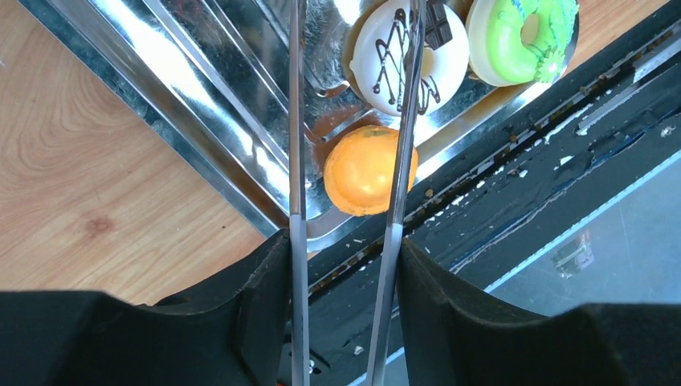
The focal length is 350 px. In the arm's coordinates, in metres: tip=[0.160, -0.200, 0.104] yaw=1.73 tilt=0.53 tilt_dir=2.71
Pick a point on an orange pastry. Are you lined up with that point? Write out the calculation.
Orange pastry: at (364, 172)
Going straight down, the gripper lands at: (303, 165)
Offset right in the picture: about 0.033 m
Offset up in the picture: about 0.003 m
Picture right, in the arm's axes = (cos(yaw), sin(yaw)) = (cos(1.73), sin(1.73)) = (-0.159, 0.987)
Picture up, in the arm's axes = (-sin(yaw), cos(yaw)) = (-0.987, -0.159)
Move = offset right * picture right + offset up * picture up = 0.033 * (-0.159, 0.987) + 0.003 * (-0.987, -0.159) = (-0.008, 0.032) m
Target = tip + move = (0.160, -0.200) + (-0.008, 0.032) = (0.152, -0.168) m
Length of the move = sqrt((-0.008)^2 + 0.032^2) = 0.033 m
Lined up (within 0.02 m)? 0.033 >= 0.02, so no
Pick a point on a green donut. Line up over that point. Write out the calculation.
Green donut: at (523, 36)
Going straight down, the gripper lands at: (303, 165)
Offset right in the picture: about 0.132 m
Offset up in the picture: about 0.080 m
Picture right, in the arm's axes = (cos(yaw), sin(yaw)) = (cos(1.73), sin(1.73)) = (-0.159, 0.987)
Picture up, in the arm's axes = (-sin(yaw), cos(yaw)) = (-0.987, -0.159)
Move = offset right * picture right + offset up * picture up = 0.132 * (-0.159, 0.987) + 0.080 * (-0.987, -0.159) = (-0.100, 0.118) m
Target = tip + move = (0.160, -0.200) + (-0.100, 0.118) = (0.060, -0.082) m
Length of the move = sqrt((-0.100)^2 + 0.118^2) = 0.155 m
Lined up before moving (within 0.02 m)? 0.155 >= 0.02, so no
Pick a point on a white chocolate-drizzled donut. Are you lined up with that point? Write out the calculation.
White chocolate-drizzled donut: at (377, 48)
Going straight down, the gripper lands at: (303, 165)
Offset right in the picture: about 0.036 m
Offset up in the picture: about 0.073 m
Picture right, in the arm's axes = (cos(yaw), sin(yaw)) = (cos(1.73), sin(1.73)) = (-0.159, 0.987)
Picture up, in the arm's axes = (-sin(yaw), cos(yaw)) = (-0.987, -0.159)
Move = offset right * picture right + offset up * picture up = 0.036 * (-0.159, 0.987) + 0.073 * (-0.987, -0.159) = (-0.078, 0.024) m
Target = tip + move = (0.160, -0.200) + (-0.078, 0.024) = (0.082, -0.176) m
Length of the move = sqrt((-0.078)^2 + 0.024^2) = 0.082 m
Lined up (within 0.02 m)? 0.082 >= 0.02, so no
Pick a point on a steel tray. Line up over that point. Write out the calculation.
Steel tray: at (201, 96)
Going straight down, the gripper lands at: (303, 165)
Offset right in the picture: about -0.057 m
Offset up in the picture: about 0.048 m
Picture right, in the arm's axes = (cos(yaw), sin(yaw)) = (cos(1.73), sin(1.73)) = (-0.159, 0.987)
Picture up, in the arm's axes = (-sin(yaw), cos(yaw)) = (-0.987, -0.159)
Move = offset right * picture right + offset up * picture up = -0.057 * (-0.159, 0.987) + 0.048 * (-0.987, -0.159) = (-0.038, -0.064) m
Target = tip + move = (0.160, -0.200) + (-0.038, -0.064) = (0.122, -0.264) m
Length of the move = sqrt((-0.038)^2 + (-0.064)^2) = 0.074 m
Lined up before moving (within 0.02 m)? 0.074 >= 0.02, so no
